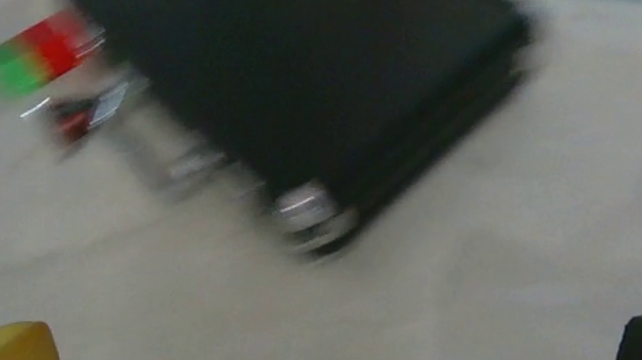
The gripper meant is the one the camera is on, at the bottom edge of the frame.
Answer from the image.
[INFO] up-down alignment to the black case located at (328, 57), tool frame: 0.03 m down
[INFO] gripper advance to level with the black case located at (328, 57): 0.26 m
